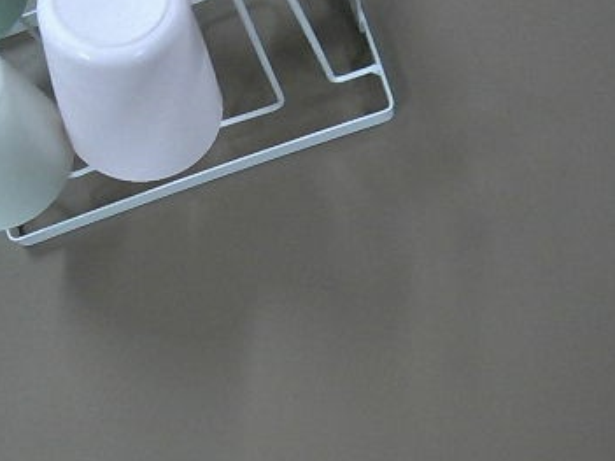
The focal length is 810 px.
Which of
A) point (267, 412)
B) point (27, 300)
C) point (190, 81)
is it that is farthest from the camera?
point (27, 300)

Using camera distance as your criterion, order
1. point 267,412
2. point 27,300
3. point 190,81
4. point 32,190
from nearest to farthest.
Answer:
point 190,81, point 32,190, point 267,412, point 27,300

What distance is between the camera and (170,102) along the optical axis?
1.112 ft

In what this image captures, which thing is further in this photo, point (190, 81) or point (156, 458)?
point (156, 458)

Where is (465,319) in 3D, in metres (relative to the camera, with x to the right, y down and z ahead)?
(0.083, 0.047, 0.428)

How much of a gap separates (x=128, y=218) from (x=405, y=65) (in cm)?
17.7

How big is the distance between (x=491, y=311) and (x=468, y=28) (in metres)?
0.158

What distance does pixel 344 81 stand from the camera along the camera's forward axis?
0.464m

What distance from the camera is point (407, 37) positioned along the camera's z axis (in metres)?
0.467

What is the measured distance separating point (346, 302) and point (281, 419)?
0.235 feet

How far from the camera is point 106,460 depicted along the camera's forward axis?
16.97 inches

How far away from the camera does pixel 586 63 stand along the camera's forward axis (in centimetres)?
45.3

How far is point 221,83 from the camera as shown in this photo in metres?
0.472

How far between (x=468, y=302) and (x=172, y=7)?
21.5 centimetres

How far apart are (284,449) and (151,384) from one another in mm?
81

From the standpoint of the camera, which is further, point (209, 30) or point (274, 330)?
point (209, 30)

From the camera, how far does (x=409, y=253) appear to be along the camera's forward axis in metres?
0.439

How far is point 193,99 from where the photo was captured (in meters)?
0.349

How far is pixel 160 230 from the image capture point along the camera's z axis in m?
0.458

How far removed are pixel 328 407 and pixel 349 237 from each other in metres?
0.092

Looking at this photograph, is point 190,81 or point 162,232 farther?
point 162,232

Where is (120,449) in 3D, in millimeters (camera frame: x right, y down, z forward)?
(-101, 118, 432)

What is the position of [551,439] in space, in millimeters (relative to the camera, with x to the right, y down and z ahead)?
(124, 106, 409)
